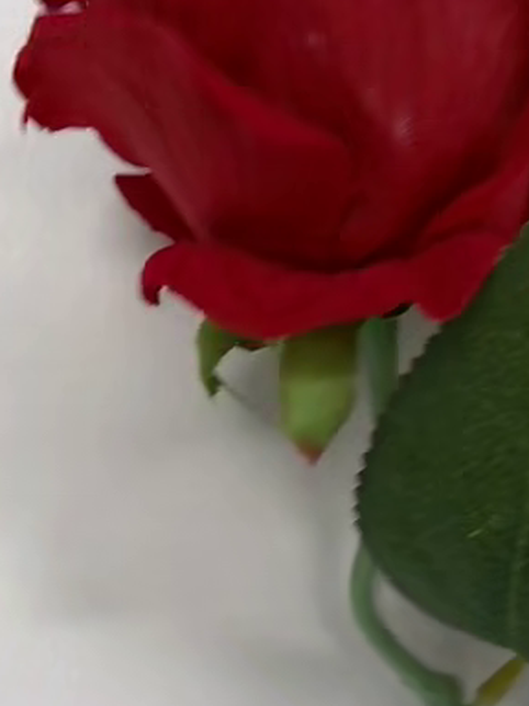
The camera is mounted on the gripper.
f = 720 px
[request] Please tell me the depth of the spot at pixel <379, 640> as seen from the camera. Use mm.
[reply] 135
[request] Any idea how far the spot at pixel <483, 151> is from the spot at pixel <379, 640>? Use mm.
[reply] 93
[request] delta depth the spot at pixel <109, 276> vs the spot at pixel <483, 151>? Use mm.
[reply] 56
